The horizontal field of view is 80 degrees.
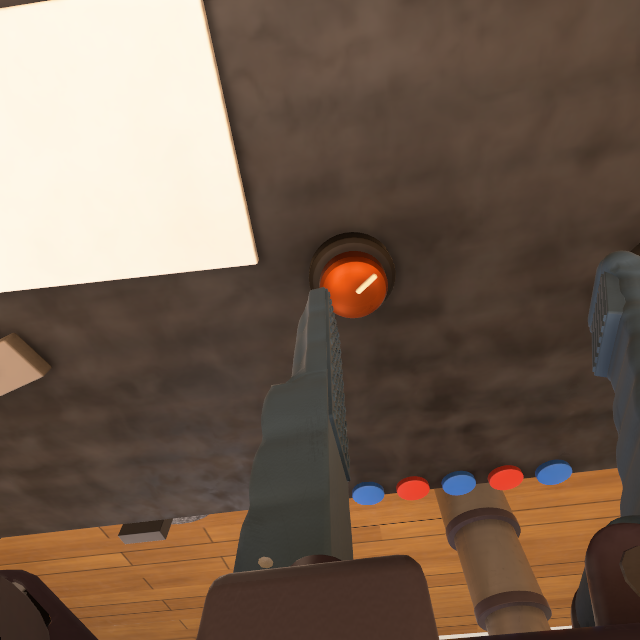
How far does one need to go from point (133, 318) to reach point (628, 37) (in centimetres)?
37.5

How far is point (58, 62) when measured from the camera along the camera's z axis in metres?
0.213

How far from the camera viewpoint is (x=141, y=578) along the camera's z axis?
2033 mm

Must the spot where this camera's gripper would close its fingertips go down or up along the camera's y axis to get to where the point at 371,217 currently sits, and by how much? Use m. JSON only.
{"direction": "up", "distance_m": 0.069}

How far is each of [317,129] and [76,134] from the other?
148 millimetres

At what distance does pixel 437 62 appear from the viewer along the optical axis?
219 millimetres

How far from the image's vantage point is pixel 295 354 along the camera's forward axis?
0.168 metres

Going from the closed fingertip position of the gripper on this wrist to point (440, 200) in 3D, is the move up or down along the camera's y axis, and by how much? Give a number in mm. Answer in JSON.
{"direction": "up", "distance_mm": 79}

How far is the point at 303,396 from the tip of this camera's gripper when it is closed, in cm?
8.5

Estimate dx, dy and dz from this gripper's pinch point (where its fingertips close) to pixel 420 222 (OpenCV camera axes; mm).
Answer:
(63, -66, 64)

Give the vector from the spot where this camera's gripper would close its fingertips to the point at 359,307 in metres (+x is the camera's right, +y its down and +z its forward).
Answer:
(0.019, -0.006, 0.060)

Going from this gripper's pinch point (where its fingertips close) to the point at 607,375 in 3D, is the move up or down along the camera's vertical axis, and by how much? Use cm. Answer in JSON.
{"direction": "down", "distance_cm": 2.4}

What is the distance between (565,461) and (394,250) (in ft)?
1.019

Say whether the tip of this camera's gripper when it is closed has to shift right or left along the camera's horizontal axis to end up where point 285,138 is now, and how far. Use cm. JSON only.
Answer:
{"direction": "left", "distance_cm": 3.0}

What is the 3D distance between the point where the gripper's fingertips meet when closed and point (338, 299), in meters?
0.058

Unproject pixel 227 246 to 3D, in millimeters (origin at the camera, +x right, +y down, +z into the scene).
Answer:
(-66, -52, 269)

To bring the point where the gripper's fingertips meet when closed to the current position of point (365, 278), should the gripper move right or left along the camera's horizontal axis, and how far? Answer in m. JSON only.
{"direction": "right", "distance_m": 0.022}

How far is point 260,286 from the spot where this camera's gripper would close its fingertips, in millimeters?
108

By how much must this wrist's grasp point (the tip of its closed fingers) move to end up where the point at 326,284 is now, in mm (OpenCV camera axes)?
(-4, -21, 54)

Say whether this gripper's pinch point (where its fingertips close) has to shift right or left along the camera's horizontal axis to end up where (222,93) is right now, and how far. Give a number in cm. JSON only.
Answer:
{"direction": "left", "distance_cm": 6.6}
